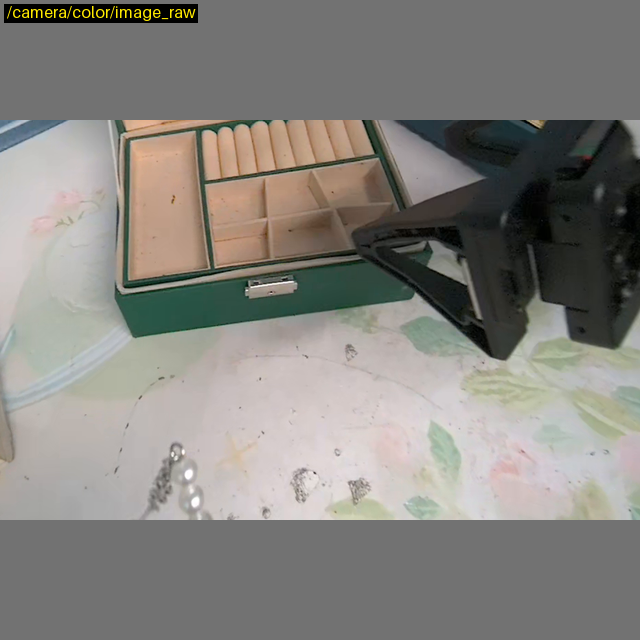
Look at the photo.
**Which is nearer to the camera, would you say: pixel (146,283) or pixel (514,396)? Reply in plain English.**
Pixel (146,283) is nearer the lens.

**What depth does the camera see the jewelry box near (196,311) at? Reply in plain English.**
Estimated at 34.9 cm.

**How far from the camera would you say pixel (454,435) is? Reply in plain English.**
Pixel (454,435) sits about 35.9 cm away.

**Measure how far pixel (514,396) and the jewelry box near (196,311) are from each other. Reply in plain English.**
Approximately 23.4 cm.

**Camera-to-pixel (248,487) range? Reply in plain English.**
Somewhere near 32.3 cm.

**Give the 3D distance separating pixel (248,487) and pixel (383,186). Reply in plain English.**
It's about 23.2 cm.

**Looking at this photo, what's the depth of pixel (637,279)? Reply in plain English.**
Close to 18.5 cm.

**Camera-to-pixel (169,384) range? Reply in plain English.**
34.8 cm.

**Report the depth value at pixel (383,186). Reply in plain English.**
It's 37.6 cm away.

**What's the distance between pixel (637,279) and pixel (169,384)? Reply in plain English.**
~28.0 cm

